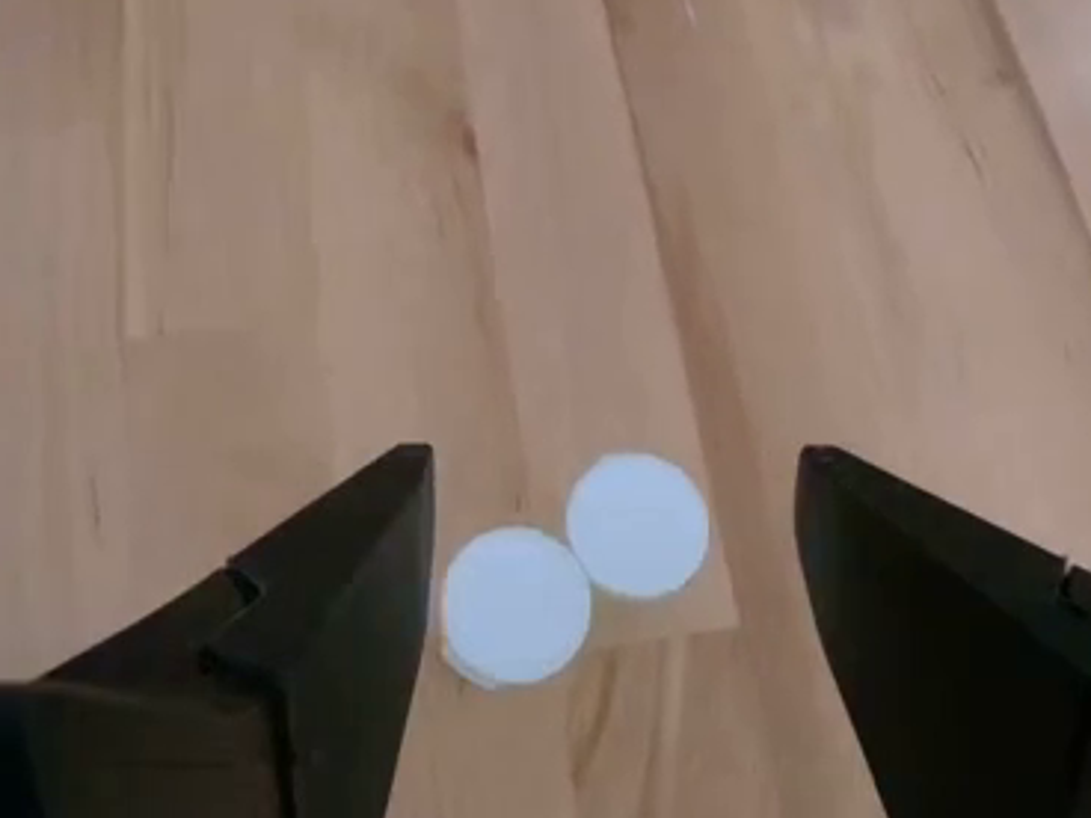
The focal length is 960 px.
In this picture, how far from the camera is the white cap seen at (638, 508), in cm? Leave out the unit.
17.6
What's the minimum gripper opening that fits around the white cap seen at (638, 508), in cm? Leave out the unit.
2.6
